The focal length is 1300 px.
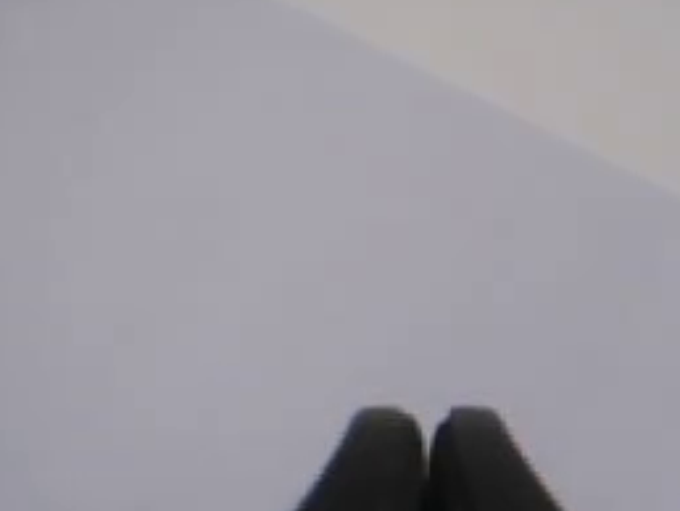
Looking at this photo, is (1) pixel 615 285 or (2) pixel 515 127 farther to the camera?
(2) pixel 515 127

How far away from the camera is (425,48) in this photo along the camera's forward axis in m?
0.40

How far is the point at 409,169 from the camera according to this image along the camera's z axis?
1.251 ft

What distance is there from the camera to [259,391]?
13.99 inches

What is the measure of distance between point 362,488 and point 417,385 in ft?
0.82

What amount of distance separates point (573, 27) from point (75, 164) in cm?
16.0

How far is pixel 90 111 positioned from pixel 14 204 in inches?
1.51

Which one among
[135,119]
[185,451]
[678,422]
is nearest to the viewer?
[678,422]

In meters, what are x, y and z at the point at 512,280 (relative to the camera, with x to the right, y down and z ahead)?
(0.048, 0.007, 0.356)

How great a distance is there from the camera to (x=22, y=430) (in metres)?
0.36

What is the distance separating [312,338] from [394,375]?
2.6cm

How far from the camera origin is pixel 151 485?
0.35m

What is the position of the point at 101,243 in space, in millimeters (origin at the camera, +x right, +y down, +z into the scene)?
(-71, -4, 390)

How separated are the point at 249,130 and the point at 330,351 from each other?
8.2 centimetres

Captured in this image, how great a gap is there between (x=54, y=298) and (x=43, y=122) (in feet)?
0.22

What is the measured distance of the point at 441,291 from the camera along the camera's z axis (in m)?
0.36

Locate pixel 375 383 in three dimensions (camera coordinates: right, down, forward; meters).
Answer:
(0.010, 0.034, 0.349)

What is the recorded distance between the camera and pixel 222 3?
429 mm

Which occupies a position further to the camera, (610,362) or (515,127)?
(515,127)

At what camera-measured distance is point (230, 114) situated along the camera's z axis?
1.329ft

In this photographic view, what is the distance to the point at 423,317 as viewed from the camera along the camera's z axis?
35.6 cm

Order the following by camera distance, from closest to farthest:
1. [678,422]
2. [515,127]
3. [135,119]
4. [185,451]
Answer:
[678,422], [185,451], [515,127], [135,119]

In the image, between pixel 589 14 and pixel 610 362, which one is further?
pixel 589 14
